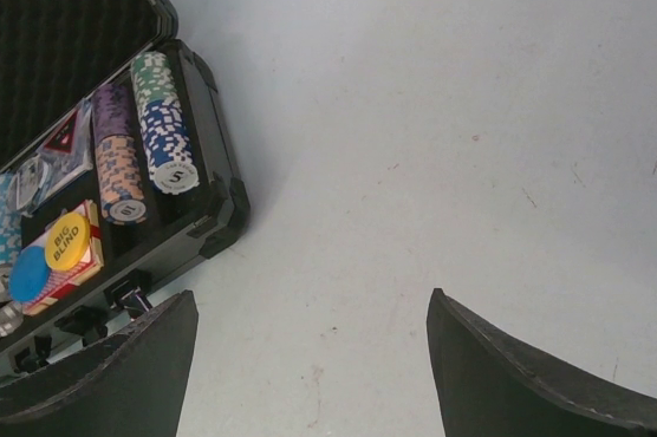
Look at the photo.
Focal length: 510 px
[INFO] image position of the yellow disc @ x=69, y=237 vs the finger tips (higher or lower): Higher.
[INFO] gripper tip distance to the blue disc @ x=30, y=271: 37.6 cm.
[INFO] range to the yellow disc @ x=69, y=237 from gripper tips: 33.6 cm.
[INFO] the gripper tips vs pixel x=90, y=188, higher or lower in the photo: Lower.
